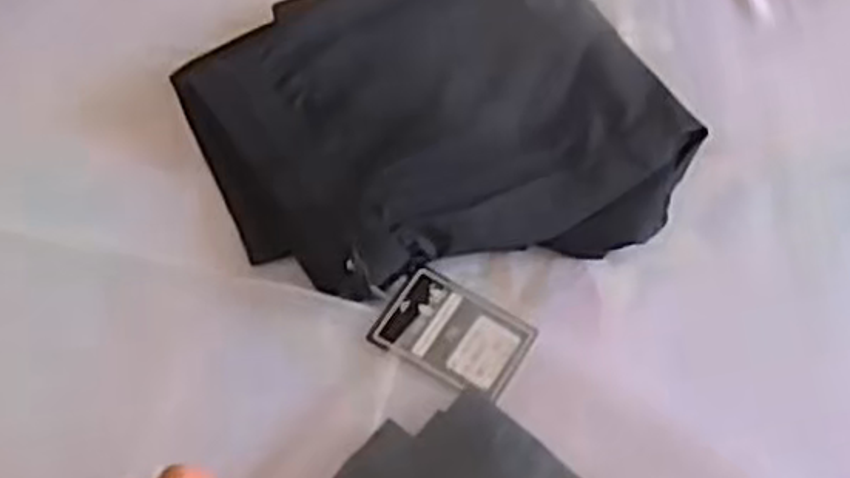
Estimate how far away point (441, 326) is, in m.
0.627
